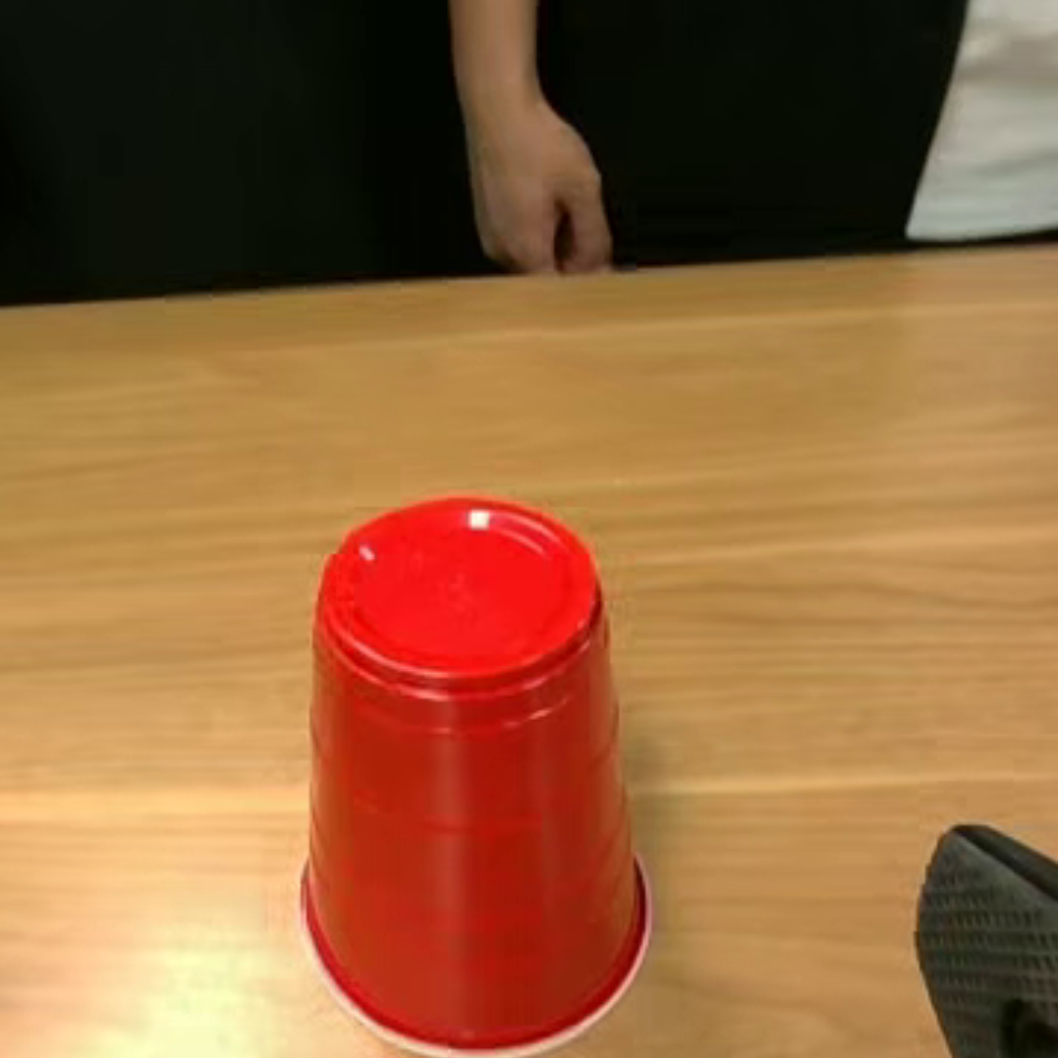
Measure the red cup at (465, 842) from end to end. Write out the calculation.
Real size ≈ 13.6 cm
Endpoints: (416, 504), (497, 1055)
Size in the image = √((497 - 416)² + (1055 - 504)²) = 557 px
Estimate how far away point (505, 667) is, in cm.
23.2
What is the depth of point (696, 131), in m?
0.618
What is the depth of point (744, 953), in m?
0.296
